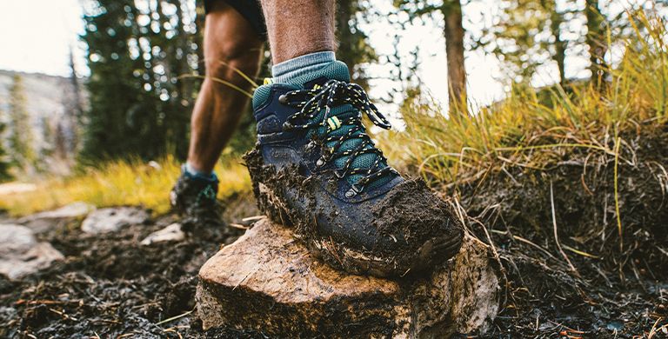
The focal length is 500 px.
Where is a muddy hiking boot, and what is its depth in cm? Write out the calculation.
Location: (343, 180)
Edges: (259, 88), (423, 270)
Size in the image = sqrt((423 - 259)^2 + (270 - 88)^2) = 245 px
Physical size ≈ 28.6 cm
Distance = focal length * physical size / size in the image = 500 * 28.6 / 245 = 58.4 cm
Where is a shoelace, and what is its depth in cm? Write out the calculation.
Location: (334, 122)
Edges: (309, 89), (380, 177)
Size in the image = sqrt((380 - 309)^2 + (177 - 89)^2) = 113 px
Physical size ≈ 13.5 cm
Distance = focal length * physical size / size in the image = 500 * 13.5 / 113 = 59.7 cm
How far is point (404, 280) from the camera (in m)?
0.560
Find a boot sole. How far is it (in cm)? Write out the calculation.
Location: (341, 250)
Edges: (257, 202), (444, 262)
Size in the image = sqrt((444 - 257)^2 + (262 - 202)^2) = 196 px
Physical size ≈ 21.8 cm
Distance = focal length * physical size / size in the image = 500 * 21.8 / 196 = 55.6 cm
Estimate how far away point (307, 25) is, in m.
0.586
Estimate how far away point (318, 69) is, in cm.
59.5
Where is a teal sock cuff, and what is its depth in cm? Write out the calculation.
Location: (301, 66)
Edges: (272, 76), (334, 55)
Size in the image = sqrt((334 - 272)^2 + (76 - 55)^2) = 65 px
Physical size ≈ 7.9 cm
Distance = focal length * physical size / size in the image = 500 * 7.9 / 65 = 60.8 cm
